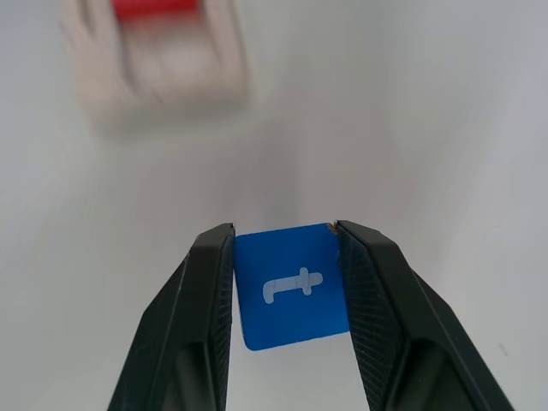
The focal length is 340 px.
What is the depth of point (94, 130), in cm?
12.4
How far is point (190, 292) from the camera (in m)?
0.07
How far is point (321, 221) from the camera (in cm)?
13.4
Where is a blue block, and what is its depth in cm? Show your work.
Location: (282, 265)
Endpoints: (282, 229), (298, 341)
Apparent size = sqrt((298 - 282)**2 + (341 - 229)**2) = 113 px
Physical size ~ 3.2 cm
Depth = focal length * physical size / apparent size = 340 * 3.2 / 113 = 9.6 cm
